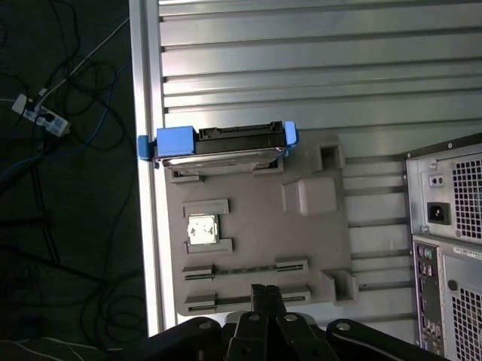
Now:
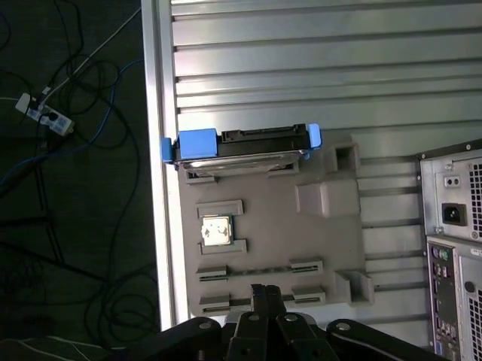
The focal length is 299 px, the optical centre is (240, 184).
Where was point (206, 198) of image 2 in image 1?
[192, 198]
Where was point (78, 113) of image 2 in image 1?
[75, 115]
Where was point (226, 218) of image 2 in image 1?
[212, 217]
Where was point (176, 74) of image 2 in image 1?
[164, 74]
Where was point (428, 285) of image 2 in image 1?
[414, 284]
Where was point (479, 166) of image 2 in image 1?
[461, 165]
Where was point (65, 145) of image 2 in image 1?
[62, 146]
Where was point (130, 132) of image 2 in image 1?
[126, 133]
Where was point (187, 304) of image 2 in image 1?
[173, 303]
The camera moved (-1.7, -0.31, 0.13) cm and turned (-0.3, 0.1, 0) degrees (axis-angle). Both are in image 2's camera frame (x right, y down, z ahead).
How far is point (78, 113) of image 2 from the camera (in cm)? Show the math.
In image 1: (75, 115)
Lens distortion: small
With the camera's turn undone = (75, 115) rotated by (0.3, -0.1, 0) degrees = (74, 113)
Shift in x = 74 - 78 = -4 px, too small to triangulate
Depth by eye ~ 117.4 cm
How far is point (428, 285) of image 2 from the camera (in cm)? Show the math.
In image 1: (414, 284)
Lens distortion: small
With the camera's turn undone = (414, 284) rotated by (0.3, -0.1, 0) degrees = (413, 282)
Shift in x = 413 - 428 = -15 px
Pixels from centre = 413 - 240 = 173 px
Depth = (focal length * move right - pixels from centre * move ahead) / shift = (299 * (-1.7) - 173 * 0.13) / (-15) = (-508.3 - 22.49) / (-15) = -530.79 / (-15) = 35.4 cm
